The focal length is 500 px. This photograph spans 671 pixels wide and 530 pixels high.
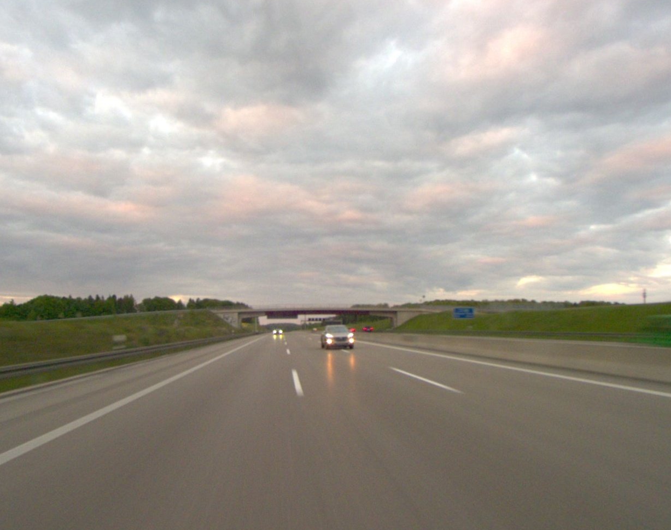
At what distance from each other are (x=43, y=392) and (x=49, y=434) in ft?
20.7

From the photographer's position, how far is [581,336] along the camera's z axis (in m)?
47.5

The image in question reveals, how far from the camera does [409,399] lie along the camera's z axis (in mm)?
10946

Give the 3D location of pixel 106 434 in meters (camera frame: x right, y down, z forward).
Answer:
(-3.78, 2.75, 7.48)

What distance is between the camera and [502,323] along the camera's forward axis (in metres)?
77.0

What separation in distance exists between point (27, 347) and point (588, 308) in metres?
58.8

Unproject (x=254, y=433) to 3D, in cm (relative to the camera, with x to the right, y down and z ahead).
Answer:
(-131, 266, 750)

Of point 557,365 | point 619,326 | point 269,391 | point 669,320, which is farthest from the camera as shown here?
point 619,326

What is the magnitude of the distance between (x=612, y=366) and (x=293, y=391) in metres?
8.64

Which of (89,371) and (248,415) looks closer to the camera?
(248,415)

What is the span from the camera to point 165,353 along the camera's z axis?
30.6m

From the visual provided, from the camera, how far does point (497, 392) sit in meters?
11.9

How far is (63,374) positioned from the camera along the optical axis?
15.8m

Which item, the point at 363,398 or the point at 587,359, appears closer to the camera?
the point at 363,398

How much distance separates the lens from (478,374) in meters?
16.1

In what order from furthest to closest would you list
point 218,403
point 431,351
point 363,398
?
1. point 431,351
2. point 363,398
3. point 218,403

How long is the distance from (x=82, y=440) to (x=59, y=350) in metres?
15.8

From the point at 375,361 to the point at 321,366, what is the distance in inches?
123

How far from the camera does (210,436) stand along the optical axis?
7257 mm

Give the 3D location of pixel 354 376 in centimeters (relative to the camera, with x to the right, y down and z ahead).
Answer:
(53, 367, 1618)

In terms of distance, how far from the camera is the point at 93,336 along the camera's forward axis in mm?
26079

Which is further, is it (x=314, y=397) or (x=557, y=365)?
(x=557, y=365)

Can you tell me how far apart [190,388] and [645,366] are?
11622 millimetres
